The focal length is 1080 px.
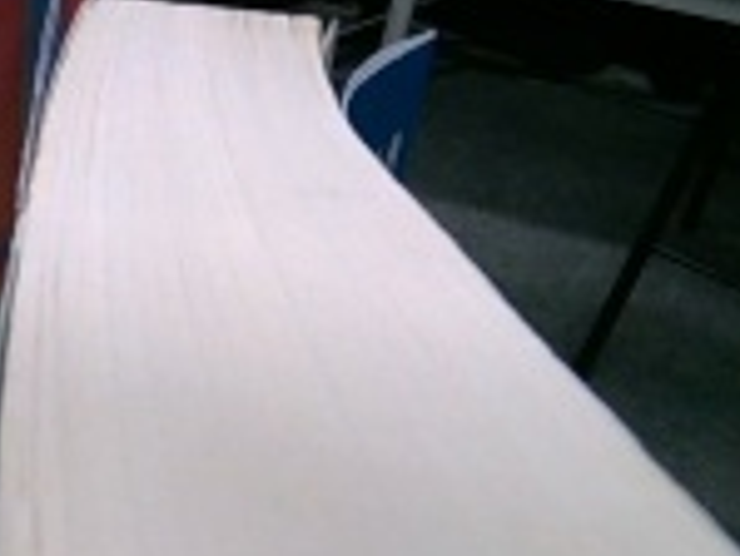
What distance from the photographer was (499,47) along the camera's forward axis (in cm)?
215.7

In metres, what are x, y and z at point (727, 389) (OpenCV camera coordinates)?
(0.446, 0.146, 1.551)

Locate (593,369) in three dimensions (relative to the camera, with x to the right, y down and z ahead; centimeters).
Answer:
(27.7, 12.0, 151.3)

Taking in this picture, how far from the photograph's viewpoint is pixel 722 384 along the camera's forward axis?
1.561 metres

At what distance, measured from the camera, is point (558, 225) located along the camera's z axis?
177.5 cm

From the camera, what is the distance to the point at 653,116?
2.102 meters

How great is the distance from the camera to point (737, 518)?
4.514 feet

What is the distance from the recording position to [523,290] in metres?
1.631

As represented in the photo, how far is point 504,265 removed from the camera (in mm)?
1664

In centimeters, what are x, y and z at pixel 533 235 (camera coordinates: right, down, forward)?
(23.4, -6.3, 173.8)

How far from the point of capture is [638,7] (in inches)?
84.29

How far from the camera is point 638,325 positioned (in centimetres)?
162.4
